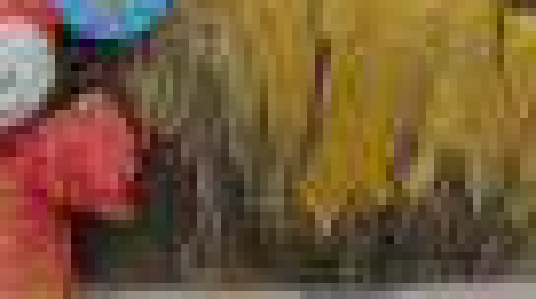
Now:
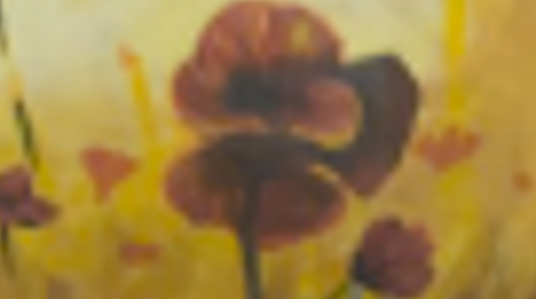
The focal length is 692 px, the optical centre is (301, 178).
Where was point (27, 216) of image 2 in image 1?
[530, 0]
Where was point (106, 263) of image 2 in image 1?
out of view
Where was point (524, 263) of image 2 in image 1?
out of view
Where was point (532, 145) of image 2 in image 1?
out of view
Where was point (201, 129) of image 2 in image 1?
out of view
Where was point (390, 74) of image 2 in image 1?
out of view
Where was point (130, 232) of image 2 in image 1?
out of view
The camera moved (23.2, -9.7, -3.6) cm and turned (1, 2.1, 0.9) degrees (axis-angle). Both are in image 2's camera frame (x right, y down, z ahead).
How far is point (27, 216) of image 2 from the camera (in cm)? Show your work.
Same point in image 1: (530, 0)
Lens distortion: too large to triangulate
Depth ≈ 33.5 cm
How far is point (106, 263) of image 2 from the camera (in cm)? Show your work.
Same point in image 1: out of view, so can't triangulate
Depth ≈ 34.5 cm
